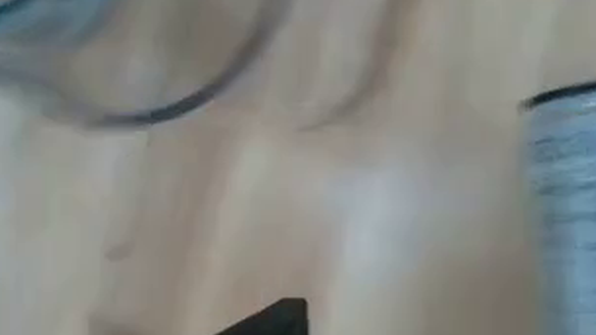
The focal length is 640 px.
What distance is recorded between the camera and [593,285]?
5.51 inches

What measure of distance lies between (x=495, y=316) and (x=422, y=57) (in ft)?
0.29

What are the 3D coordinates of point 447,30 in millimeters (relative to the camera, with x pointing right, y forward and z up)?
(49, 206, 45)

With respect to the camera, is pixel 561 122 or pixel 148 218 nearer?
pixel 561 122

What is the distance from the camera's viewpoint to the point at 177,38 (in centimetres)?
23.6

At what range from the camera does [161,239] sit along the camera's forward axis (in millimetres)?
235

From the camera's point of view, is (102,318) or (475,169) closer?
(475,169)

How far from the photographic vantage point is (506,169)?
198 mm

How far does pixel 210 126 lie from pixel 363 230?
64 millimetres

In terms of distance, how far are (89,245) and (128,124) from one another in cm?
4.6

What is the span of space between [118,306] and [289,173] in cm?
8.0

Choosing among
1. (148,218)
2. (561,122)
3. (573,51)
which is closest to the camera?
(561,122)

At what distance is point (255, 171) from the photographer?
22.5 cm

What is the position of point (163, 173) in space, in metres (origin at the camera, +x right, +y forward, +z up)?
(-0.045, 0.236, -0.003)

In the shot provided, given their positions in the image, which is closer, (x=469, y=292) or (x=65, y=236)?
(x=469, y=292)

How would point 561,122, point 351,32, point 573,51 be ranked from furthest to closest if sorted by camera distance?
point 351,32 > point 573,51 > point 561,122

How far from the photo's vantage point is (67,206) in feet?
0.81

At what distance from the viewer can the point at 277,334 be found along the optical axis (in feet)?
0.30

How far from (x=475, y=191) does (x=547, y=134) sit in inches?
2.13

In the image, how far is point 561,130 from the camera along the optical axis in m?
0.15

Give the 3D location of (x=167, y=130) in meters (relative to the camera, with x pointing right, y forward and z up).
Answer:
(-0.044, 0.236, 0.012)

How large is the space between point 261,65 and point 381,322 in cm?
9.6

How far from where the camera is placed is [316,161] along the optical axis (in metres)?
0.22
